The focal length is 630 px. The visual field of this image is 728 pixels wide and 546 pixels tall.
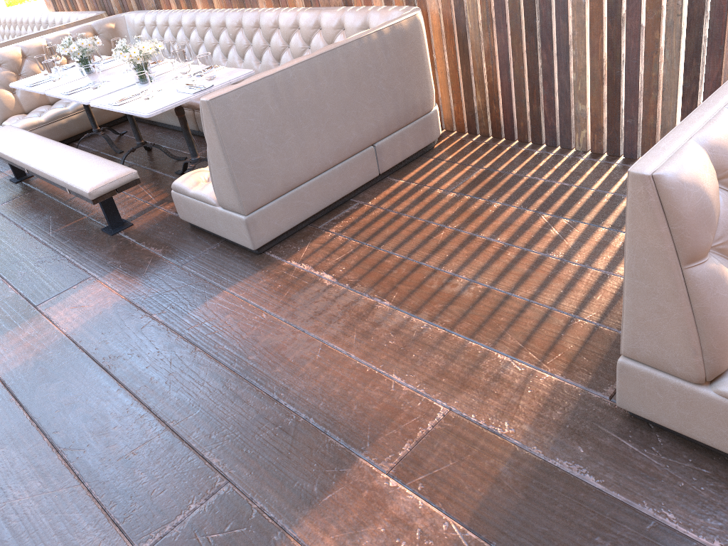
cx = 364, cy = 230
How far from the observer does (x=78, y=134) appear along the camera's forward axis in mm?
5760

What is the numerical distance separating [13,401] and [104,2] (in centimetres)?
572

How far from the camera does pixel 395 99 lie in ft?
12.1

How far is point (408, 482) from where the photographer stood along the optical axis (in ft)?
6.22

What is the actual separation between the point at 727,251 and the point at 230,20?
440cm

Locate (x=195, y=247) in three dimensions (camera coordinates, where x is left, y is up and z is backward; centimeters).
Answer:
(94, -10, -349)

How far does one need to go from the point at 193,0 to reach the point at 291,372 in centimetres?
445

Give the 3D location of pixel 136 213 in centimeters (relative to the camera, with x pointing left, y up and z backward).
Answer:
(146, 11, -405)

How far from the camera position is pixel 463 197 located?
134 inches

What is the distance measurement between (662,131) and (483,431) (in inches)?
81.0

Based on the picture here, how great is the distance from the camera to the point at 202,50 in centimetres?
551

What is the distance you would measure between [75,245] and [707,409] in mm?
3422

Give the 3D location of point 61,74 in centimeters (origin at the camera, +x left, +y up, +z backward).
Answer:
(246, 127, -511)

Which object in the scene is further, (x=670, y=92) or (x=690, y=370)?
(x=670, y=92)

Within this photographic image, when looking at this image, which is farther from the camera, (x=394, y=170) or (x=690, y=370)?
(x=394, y=170)

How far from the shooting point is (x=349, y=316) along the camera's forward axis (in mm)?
2678

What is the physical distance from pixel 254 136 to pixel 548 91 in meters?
1.72

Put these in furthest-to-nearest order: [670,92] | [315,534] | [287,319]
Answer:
[670,92], [287,319], [315,534]

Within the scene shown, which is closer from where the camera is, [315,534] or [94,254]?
[315,534]

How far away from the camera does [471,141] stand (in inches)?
160

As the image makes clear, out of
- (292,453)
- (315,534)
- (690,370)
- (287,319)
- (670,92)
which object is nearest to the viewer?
(690,370)

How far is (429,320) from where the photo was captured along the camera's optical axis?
8.37ft

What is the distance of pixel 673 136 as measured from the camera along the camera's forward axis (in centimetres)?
165
